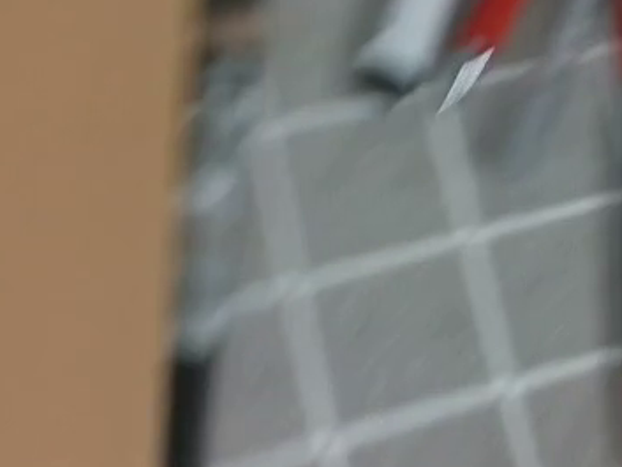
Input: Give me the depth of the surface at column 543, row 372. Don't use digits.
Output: Twenty-seven centimetres
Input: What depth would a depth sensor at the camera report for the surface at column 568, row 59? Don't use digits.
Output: Twenty-eight centimetres
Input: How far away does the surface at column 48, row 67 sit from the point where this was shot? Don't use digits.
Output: Twenty-five centimetres
